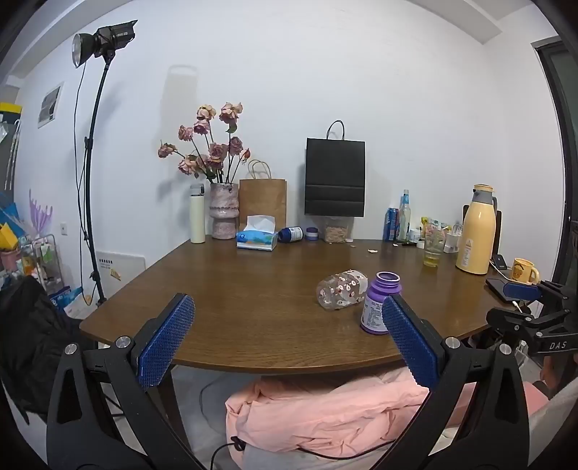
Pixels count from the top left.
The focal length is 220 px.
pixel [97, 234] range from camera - 100.8 cm
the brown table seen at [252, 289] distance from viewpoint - 49.9 cm
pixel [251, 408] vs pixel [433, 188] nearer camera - pixel [251, 408]
